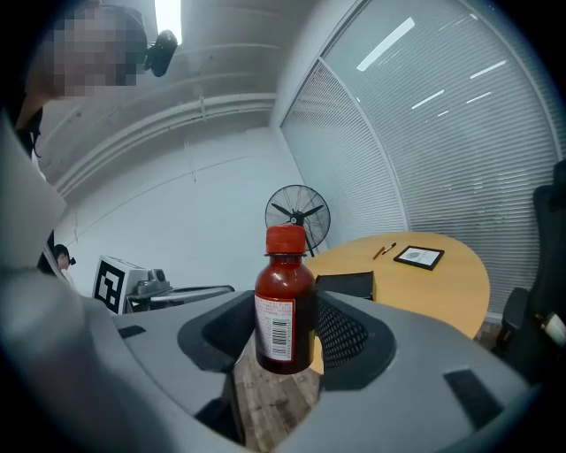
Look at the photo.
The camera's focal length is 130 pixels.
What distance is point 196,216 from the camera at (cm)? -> Maybe 148.6 centimeters.
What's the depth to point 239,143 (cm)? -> That's 175.4 centimeters.
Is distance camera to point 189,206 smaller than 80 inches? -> Yes.
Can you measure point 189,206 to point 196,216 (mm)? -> roughly 159 millimeters
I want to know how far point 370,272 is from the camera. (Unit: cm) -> About 46.0 centimeters from the camera.
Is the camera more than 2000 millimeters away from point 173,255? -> No.
